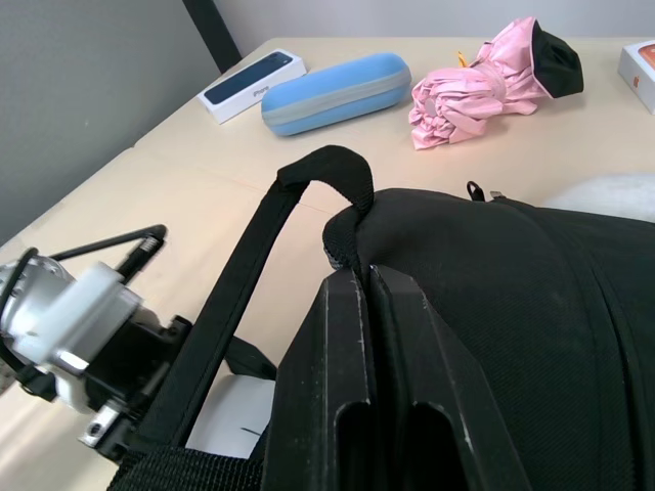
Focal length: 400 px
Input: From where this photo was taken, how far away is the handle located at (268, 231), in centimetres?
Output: ~12.0 centimetres
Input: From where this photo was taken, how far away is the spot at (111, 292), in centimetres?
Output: ~17.8 centimetres
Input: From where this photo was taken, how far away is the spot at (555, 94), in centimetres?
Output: ~38.0 centimetres
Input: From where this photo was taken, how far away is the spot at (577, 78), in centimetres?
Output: ~37.5 centimetres
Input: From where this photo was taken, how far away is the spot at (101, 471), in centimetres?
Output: ~28.9 centimetres
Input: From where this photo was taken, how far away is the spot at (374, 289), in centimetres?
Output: ~8.5 centimetres
